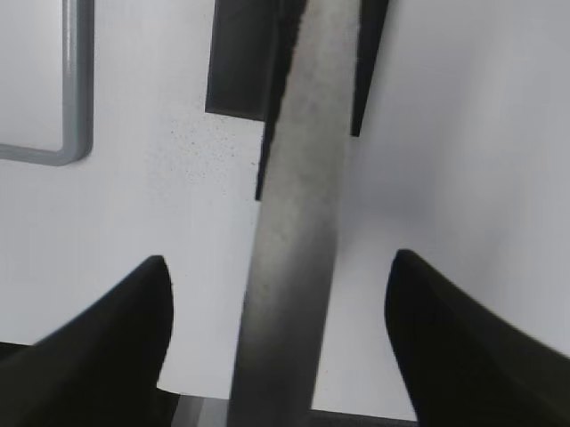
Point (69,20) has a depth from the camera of 7.9 inches.
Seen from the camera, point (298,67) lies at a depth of 3.3 inches.
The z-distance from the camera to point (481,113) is 8.9 inches.
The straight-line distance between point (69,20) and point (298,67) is 6.4 inches.
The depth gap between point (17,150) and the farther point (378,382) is 2.6 inches.
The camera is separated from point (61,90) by 8.3 inches.
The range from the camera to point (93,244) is 9.6 inches.
